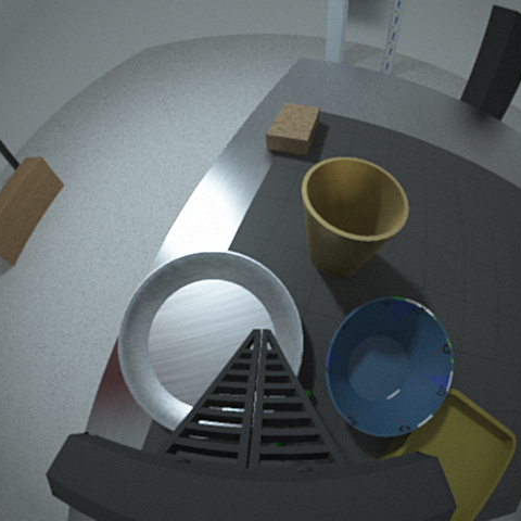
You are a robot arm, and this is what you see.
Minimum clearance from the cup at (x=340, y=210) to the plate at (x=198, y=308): 0.03 meters
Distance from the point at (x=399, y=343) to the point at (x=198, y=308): 0.17 meters
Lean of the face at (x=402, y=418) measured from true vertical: 33 deg
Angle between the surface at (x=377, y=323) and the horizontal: 54 deg
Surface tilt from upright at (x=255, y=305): 89 deg
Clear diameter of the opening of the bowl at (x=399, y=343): 0.10 meters
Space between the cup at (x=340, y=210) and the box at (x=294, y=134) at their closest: 0.11 meters
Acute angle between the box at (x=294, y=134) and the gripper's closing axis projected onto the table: 73 deg
